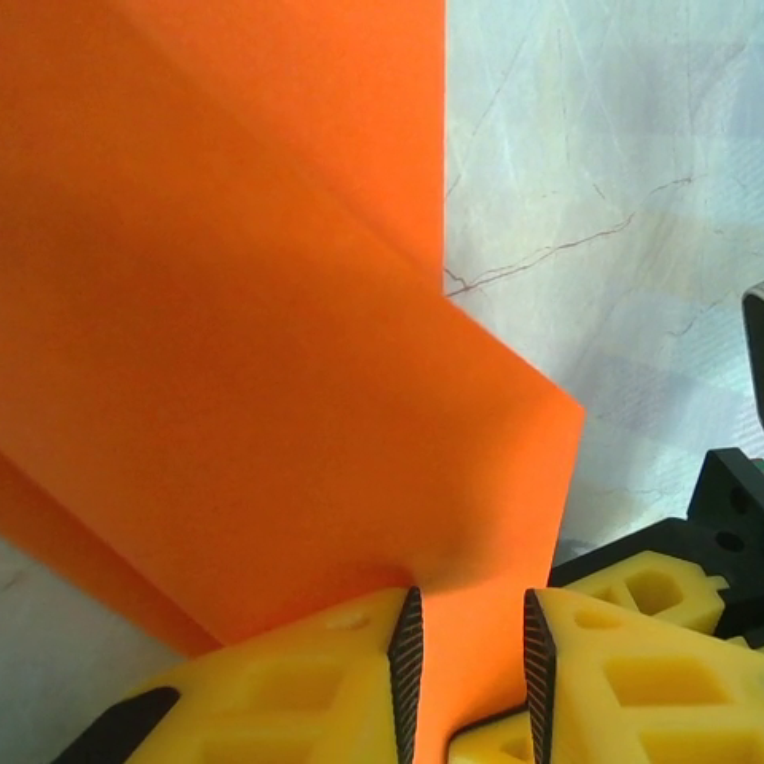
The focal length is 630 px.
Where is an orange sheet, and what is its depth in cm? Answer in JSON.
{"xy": [250, 397], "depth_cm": 6.8}
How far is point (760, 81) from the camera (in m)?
0.19
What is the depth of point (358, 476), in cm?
8.1
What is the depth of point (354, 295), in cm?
7.2
